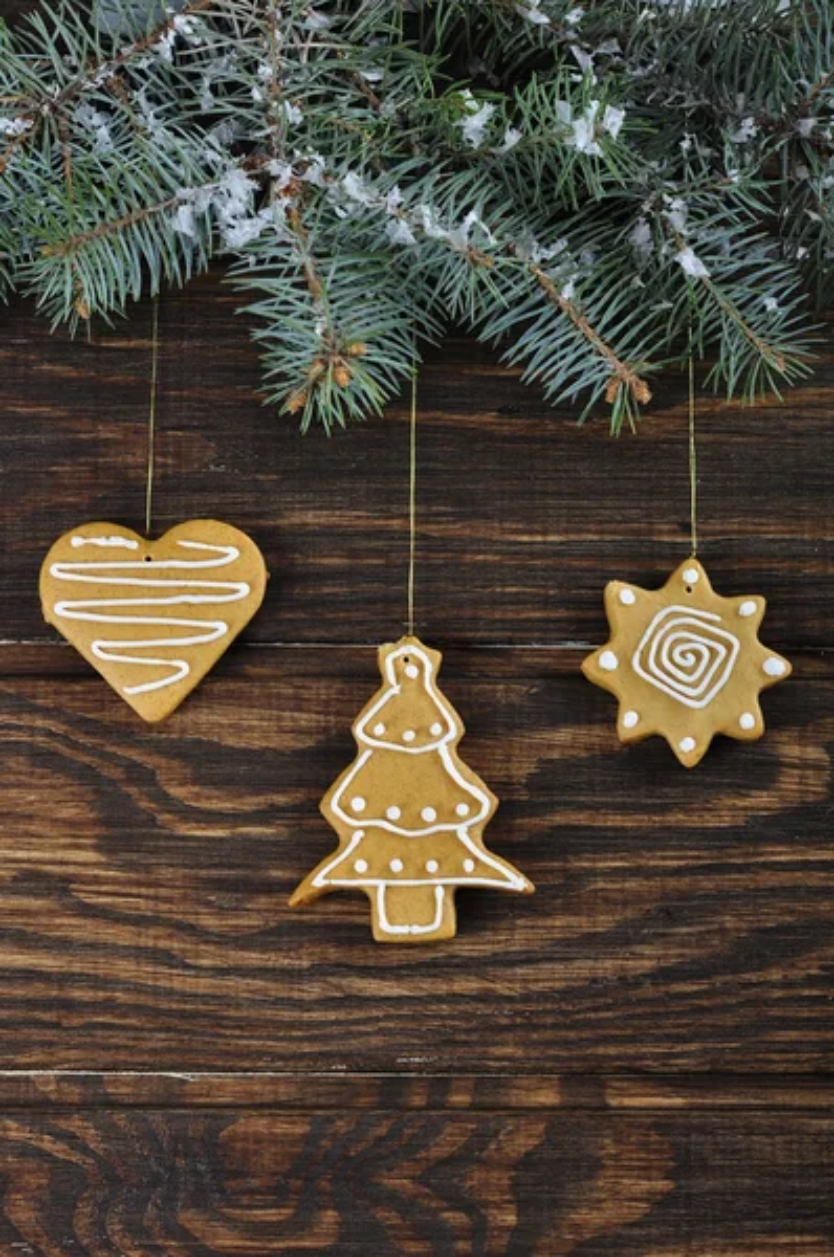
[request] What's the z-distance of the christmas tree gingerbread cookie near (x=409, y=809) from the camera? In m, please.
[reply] 0.768 m
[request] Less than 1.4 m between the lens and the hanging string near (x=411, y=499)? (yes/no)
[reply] Yes
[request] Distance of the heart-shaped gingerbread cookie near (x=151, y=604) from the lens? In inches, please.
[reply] 30.8 in
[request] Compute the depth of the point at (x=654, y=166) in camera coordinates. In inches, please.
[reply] 29.7 in
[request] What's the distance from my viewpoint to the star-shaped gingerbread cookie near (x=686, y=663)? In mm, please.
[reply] 776 mm
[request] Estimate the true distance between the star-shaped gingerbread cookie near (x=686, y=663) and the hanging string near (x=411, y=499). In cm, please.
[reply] 11.3 cm
